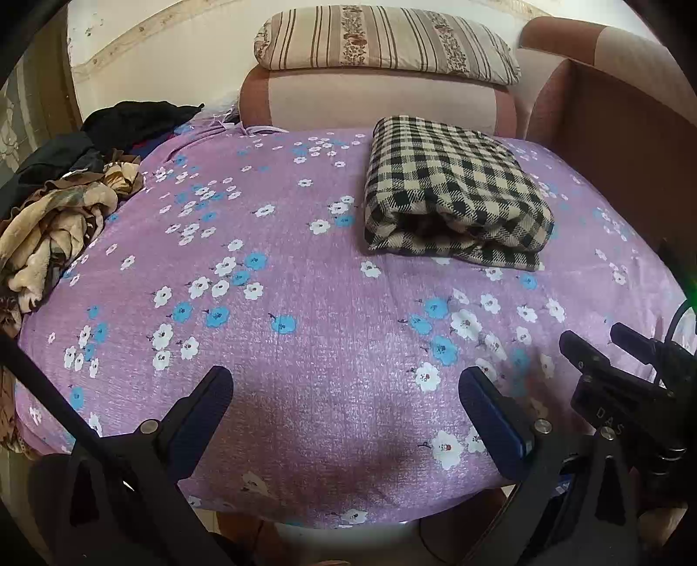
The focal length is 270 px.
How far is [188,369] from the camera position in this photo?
0.178 metres

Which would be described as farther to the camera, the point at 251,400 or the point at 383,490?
the point at 251,400

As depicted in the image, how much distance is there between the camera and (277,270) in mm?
249

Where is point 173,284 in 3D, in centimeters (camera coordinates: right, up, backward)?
(-18.0, 0.7, -23.7)

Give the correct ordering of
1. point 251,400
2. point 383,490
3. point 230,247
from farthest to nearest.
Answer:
point 230,247 > point 251,400 > point 383,490

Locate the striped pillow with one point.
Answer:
(384, 42)

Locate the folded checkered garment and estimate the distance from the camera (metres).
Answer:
(448,191), 0.221 metres

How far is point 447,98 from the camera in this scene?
0.544 meters

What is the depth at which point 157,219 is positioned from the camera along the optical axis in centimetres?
32.8

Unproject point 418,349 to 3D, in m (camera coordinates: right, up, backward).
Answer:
(0.053, -0.044, -0.189)

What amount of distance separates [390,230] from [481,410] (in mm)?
188

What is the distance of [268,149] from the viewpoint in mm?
482

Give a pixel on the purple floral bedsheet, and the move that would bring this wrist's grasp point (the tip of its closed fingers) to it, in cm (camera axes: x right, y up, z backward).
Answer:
(304, 283), offset (-3.7, 4.1, -10.6)

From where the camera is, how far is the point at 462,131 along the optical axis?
0.355 m

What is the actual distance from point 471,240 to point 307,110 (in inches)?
22.63

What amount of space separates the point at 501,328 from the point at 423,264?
3.73 inches

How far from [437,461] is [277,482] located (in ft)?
0.336

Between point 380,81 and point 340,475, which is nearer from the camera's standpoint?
point 340,475

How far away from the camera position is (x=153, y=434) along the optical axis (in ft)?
0.184

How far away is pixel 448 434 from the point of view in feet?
0.488
